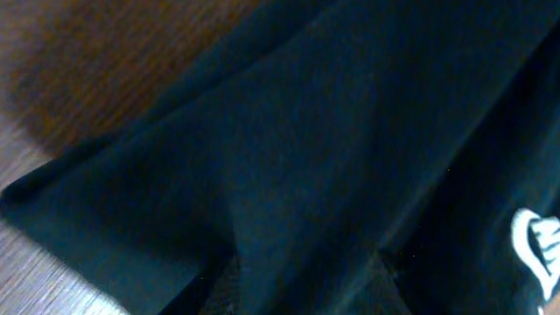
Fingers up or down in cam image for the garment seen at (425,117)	up
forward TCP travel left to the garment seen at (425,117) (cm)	3.4
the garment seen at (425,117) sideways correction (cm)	right: 3.6
